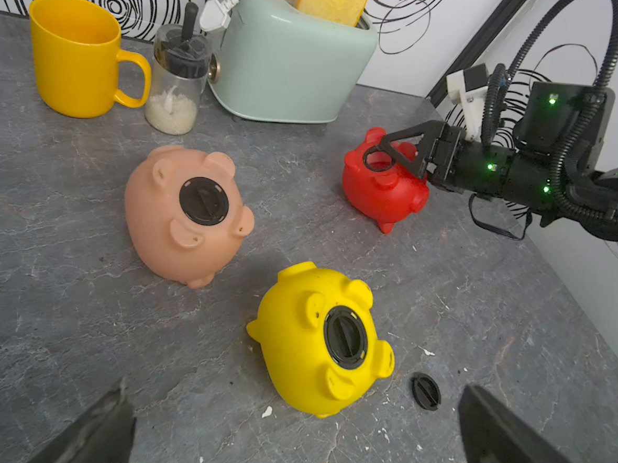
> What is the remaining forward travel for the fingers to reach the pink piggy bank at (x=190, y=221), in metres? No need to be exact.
0.19 metres more.
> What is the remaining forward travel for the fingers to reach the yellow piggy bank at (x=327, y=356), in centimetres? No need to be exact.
Around 13 centimetres to go.
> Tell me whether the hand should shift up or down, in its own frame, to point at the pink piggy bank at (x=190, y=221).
You'd move down.
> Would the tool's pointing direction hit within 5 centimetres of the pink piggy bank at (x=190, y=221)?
no
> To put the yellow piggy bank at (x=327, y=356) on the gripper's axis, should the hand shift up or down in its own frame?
It's down.
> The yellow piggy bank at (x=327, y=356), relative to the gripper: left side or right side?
Easy: right.
